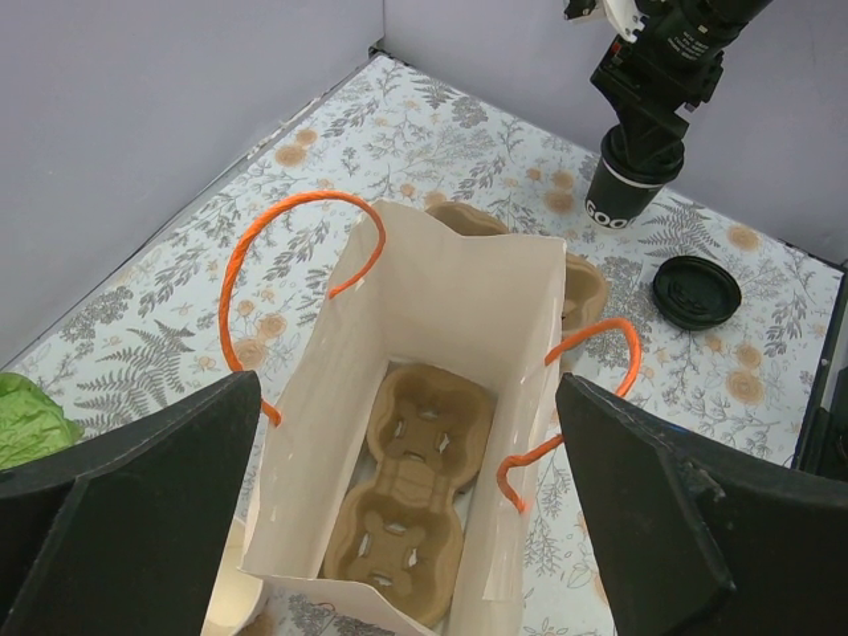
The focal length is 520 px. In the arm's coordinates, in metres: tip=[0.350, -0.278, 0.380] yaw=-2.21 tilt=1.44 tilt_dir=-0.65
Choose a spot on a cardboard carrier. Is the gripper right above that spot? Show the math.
Cardboard carrier: pixel (411, 490)
Going straight down, the gripper lands at: (386, 561)
Offset right in the image ~ 0.019 m
Offset up in the image ~ 0.049 m
Image right, in the arm's axes = (cos(yaw), sin(yaw)) = (cos(-2.21), sin(-2.21)) = (-0.597, -0.803)
Image up, in the arm's axes = (-sin(yaw), cos(yaw)) = (0.803, -0.597)
Move = offset right * image right + offset up * image up = 0.019 * (-0.597, -0.803) + 0.049 * (0.803, -0.597) = (0.028, -0.045) m
Target = tip + move = (0.350, -0.278) + (0.028, -0.045) = (0.378, -0.323) m
Length of the move = sqrt(0.028**2 + (-0.045)**2) = 0.053 m
Lined up (within 0.02 m)? 0.053 >= 0.02, so no
